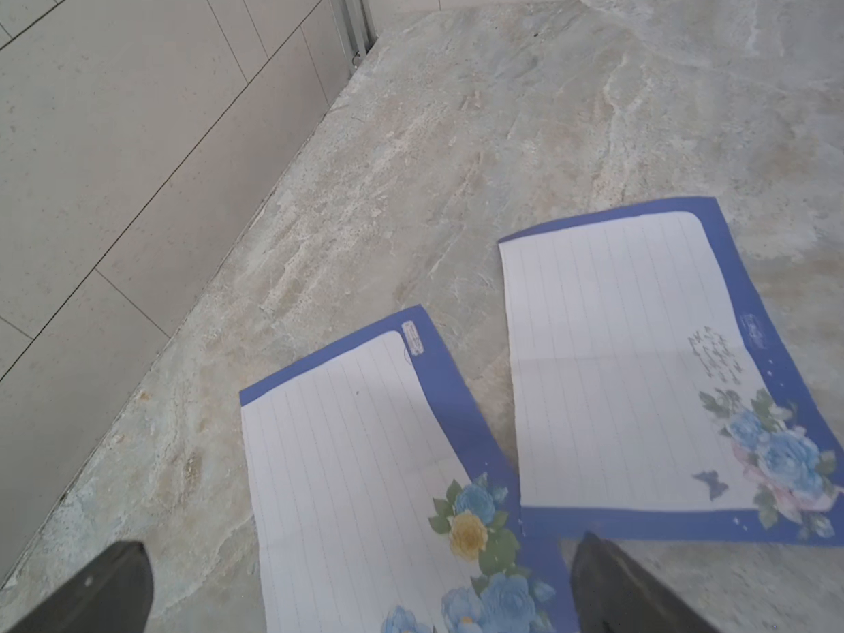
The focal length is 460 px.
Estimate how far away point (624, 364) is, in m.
0.217
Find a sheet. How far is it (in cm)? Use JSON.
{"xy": [675, 437], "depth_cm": 19.4}
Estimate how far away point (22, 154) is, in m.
0.266
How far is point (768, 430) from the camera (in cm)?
18.7
